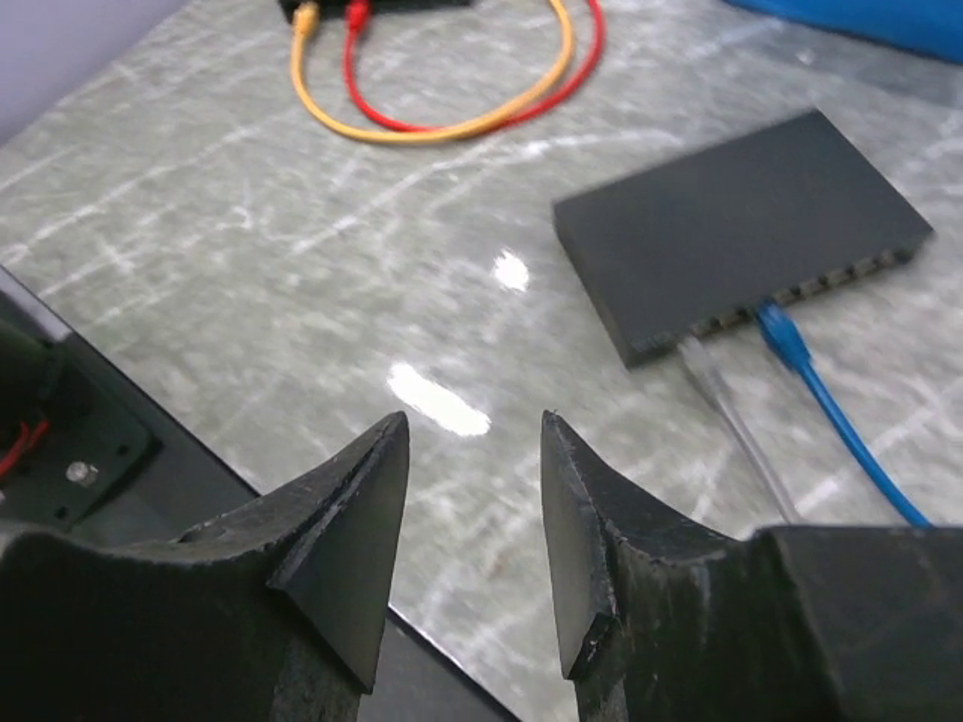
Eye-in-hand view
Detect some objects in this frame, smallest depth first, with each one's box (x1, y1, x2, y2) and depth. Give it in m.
blue plastic object: [800, 366, 931, 528]; 0.250 m
blue ethernet cable: [757, 302, 931, 528]; 0.275 m

